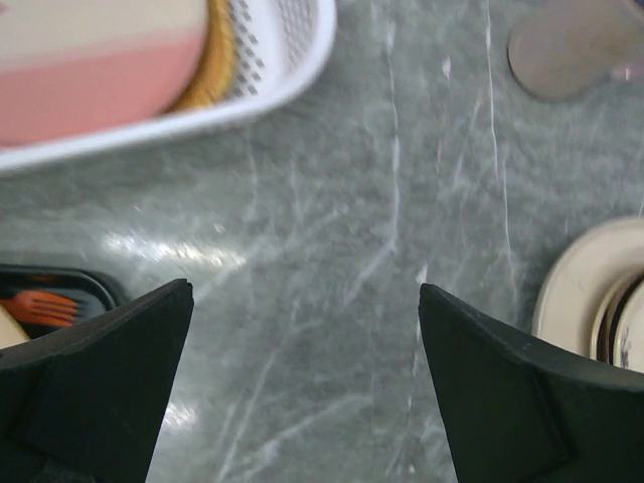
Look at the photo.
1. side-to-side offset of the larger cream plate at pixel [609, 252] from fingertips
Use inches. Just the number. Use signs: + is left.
-9.6
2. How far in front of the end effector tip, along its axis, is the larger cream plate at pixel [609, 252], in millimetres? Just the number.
122
